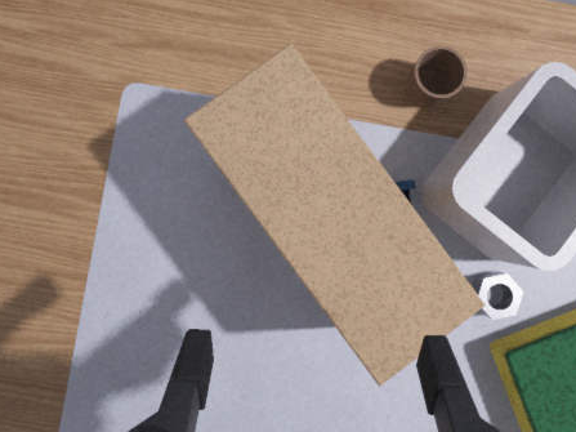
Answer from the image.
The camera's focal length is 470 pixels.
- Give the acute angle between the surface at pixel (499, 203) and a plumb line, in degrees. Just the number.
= 90
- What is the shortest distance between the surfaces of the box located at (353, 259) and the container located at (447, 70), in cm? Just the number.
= 6.2
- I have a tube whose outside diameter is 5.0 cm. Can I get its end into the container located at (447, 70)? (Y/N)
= N
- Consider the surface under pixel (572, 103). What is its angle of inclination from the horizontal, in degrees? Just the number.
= 90
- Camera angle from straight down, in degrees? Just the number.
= 0
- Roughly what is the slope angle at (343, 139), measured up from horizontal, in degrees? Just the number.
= 0
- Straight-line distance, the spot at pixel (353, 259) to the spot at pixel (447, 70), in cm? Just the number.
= 16.1
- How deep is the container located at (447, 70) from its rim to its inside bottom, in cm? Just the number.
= 2.9
